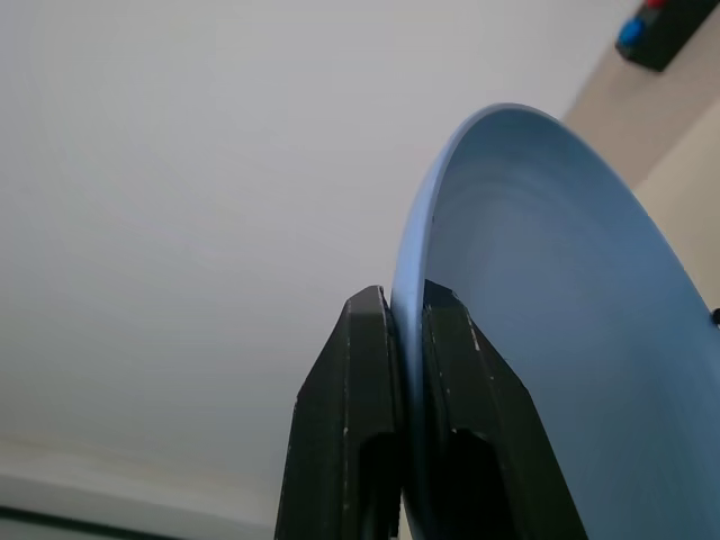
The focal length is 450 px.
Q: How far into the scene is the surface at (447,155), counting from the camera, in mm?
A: 106 millimetres
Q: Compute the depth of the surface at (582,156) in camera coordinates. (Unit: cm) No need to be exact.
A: 17 centimetres
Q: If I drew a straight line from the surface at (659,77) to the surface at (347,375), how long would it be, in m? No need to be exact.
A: 0.53 metres
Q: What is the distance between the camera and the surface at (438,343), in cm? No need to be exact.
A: 7 centimetres
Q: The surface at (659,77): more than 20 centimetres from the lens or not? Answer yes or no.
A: yes
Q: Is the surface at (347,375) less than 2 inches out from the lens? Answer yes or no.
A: no
